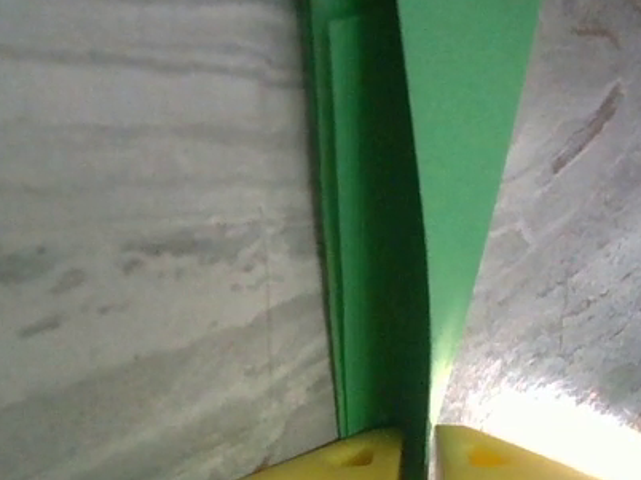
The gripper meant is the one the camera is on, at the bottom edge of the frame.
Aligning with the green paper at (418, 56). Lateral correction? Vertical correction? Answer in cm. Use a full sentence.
In its own frame, the gripper should go toward the green paper at (418, 56) by 0.0 centimeters right and 5.9 centimeters up.
